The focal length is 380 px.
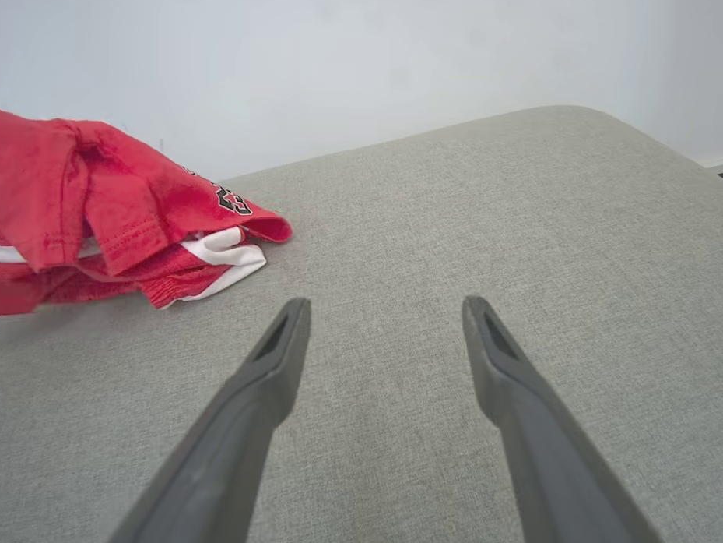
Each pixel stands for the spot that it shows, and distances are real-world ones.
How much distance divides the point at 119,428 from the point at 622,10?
74.5 centimetres

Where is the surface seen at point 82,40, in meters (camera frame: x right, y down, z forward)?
(-0.333, -0.276, 0.466)

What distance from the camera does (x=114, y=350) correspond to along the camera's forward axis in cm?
25.0

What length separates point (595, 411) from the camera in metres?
0.173

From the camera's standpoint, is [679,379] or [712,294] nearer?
[679,379]

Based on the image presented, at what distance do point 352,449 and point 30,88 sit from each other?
0.601 meters

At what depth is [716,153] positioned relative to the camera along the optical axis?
69.4 centimetres

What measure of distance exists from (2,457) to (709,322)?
394mm

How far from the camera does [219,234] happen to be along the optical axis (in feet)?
0.812

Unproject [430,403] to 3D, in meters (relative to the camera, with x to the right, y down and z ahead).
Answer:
(0.035, 0.067, 0.191)

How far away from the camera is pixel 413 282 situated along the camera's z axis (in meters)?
0.244

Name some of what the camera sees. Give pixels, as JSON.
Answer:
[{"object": "garment", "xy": [56, 206]}]

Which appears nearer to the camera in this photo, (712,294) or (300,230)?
(712,294)

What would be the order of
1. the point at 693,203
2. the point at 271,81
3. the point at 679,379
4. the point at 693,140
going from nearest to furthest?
1. the point at 679,379
2. the point at 693,203
3. the point at 271,81
4. the point at 693,140

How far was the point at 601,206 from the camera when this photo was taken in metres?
0.272

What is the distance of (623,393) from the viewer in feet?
0.577

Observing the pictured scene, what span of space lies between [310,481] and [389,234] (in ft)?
0.552

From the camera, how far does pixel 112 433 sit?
21.1 cm
